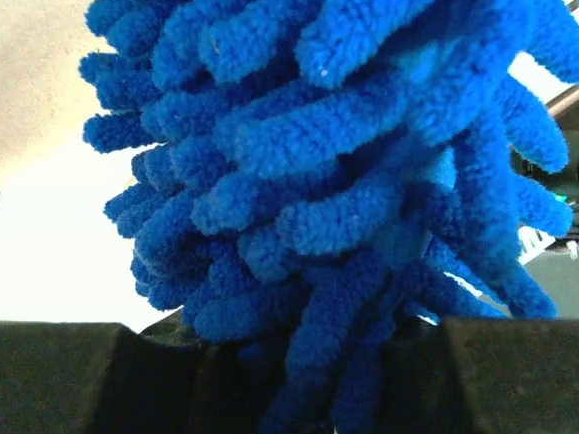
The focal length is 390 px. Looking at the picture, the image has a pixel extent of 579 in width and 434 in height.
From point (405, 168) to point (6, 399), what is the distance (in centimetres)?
5.8

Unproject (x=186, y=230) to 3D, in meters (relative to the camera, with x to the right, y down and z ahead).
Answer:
(-0.020, 0.003, 0.076)

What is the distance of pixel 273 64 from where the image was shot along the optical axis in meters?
0.062

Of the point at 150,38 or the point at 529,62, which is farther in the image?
the point at 529,62

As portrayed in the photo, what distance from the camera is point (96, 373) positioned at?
33 mm

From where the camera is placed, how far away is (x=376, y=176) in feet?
0.213

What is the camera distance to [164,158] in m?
0.081

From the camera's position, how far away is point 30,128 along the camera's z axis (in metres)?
0.311

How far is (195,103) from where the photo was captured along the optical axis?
0.231 feet

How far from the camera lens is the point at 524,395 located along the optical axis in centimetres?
3.0

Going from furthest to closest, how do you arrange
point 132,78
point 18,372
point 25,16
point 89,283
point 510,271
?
point 89,283
point 25,16
point 132,78
point 510,271
point 18,372

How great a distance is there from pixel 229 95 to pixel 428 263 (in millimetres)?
48

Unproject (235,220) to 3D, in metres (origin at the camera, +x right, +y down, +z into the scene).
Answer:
(-0.009, 0.001, 0.064)

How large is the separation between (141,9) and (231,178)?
0.044m

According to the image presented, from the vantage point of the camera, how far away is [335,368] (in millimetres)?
66

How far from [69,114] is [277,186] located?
0.312m

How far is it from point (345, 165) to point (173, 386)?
42 millimetres

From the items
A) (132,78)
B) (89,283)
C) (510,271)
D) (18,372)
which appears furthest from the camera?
(89,283)

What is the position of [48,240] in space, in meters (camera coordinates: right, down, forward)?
(-0.202, 0.020, 0.331)

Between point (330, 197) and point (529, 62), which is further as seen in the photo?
point (529, 62)

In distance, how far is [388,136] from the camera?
0.064 metres

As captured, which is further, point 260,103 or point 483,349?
point 260,103

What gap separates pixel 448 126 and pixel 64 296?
369 millimetres
